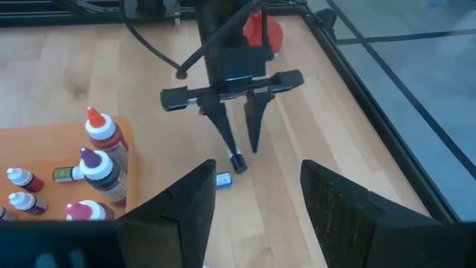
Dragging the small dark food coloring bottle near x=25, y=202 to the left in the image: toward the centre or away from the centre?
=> away from the centre
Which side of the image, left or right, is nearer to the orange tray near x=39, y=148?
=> left
